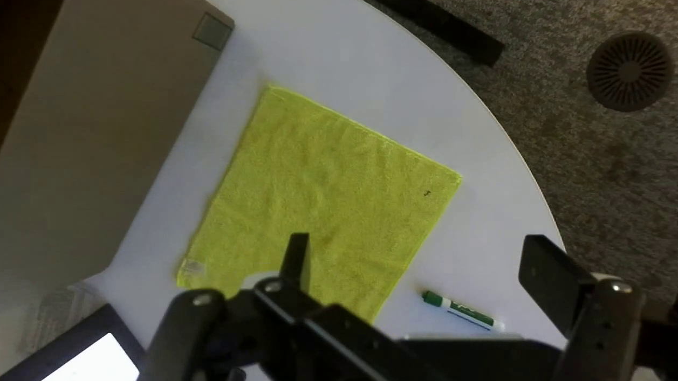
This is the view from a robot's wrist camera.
Input: How far does the towel seen at column 340, row 191 lie from the point of view of this shot? (Unit: mm) Number only.
Output: 585
Input: Is the point at column 603, row 56 in excess of 800 mm from the lens?
Output: Yes.
Input: How much distance separates the camera from the point at column 156, row 244? (Unit: mm) Number only.
Output: 665
Input: Any idea how far the towel seen at column 340, row 191 is from the point at column 395, row 137? (Unit: mm) Number only.
Output: 112
Input: distance the point at column 605, row 175 and the point at column 175, row 308
(Unit: mm) Number only.
Output: 1408
Input: How much is the distance from the point at column 603, row 56 to the point at column 156, row 244? (Unit: mm) Number only.
Output: 1300
